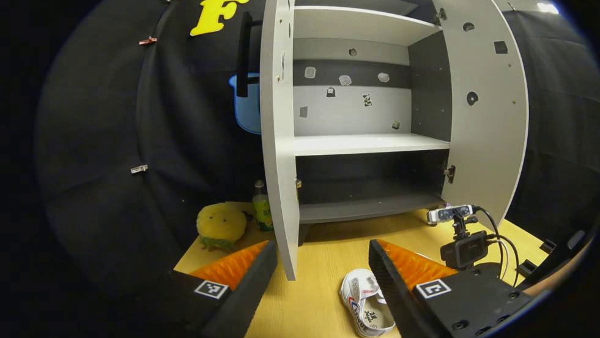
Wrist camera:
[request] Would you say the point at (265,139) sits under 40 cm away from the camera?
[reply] yes
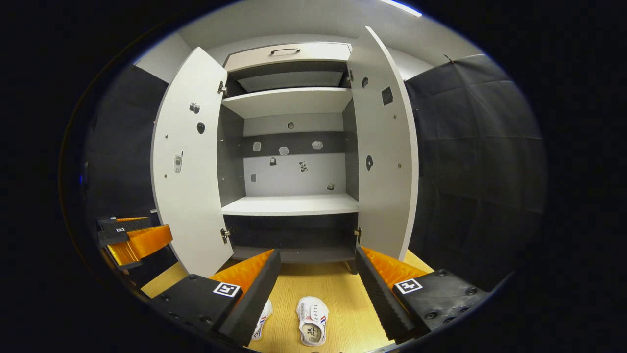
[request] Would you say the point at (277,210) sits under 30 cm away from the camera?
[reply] no
